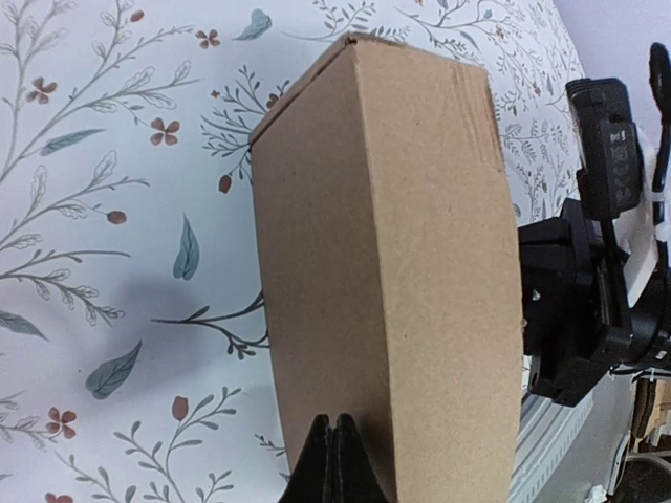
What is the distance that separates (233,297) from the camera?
0.495 feet

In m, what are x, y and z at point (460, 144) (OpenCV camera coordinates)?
(0.036, -0.028, 0.092)

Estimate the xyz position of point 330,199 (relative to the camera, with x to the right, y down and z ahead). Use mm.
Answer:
(0, -13, 96)

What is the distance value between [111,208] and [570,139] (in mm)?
469

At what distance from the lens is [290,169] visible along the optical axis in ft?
0.389

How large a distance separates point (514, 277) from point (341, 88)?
2.86 inches

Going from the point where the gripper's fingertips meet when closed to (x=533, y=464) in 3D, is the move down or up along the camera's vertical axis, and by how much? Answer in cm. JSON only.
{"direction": "down", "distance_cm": 17.5}

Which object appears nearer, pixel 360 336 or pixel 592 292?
pixel 360 336

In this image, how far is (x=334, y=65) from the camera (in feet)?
0.289

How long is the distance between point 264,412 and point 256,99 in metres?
0.150

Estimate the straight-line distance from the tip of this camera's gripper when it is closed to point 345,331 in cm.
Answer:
3.0

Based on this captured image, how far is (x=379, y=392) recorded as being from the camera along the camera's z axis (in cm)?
8.4

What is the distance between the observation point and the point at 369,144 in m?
0.080

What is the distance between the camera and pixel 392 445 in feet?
0.263

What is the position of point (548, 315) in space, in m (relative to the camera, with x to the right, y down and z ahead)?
(0.104, 0.033, 0.148)

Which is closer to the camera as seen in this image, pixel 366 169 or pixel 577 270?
pixel 366 169

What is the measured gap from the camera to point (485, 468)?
0.092m

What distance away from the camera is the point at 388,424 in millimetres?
81

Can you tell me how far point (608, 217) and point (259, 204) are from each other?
14.5 centimetres

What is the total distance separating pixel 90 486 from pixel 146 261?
10.7 centimetres

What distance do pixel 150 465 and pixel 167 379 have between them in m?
0.043

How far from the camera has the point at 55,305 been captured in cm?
11.1

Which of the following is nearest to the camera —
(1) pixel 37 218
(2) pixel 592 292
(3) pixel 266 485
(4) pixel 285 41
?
(1) pixel 37 218

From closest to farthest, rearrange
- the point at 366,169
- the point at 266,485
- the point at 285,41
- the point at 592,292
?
the point at 366,169
the point at 592,292
the point at 266,485
the point at 285,41

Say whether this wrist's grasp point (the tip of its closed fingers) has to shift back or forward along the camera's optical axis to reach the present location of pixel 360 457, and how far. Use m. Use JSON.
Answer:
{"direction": "back", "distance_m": 0.023}

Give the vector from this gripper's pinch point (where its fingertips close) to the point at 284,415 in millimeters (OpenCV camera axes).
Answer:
(-22, 24, 57)

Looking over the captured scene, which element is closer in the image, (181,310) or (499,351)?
(499,351)
